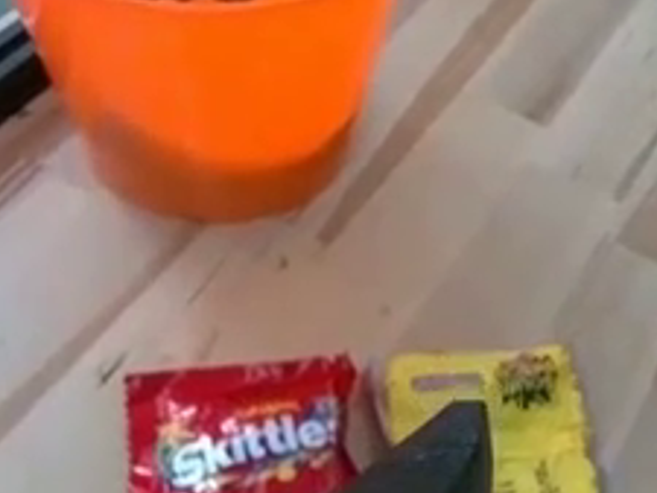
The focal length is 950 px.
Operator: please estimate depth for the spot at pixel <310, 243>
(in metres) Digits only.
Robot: 0.380
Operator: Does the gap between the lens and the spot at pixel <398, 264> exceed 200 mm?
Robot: Yes
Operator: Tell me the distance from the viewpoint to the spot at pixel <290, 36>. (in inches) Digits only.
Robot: 11.9
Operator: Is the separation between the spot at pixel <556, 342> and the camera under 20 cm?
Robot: No
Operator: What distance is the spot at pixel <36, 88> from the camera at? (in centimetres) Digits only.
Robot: 42.3
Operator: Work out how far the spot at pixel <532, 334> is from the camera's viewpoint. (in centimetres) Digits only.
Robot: 35.5
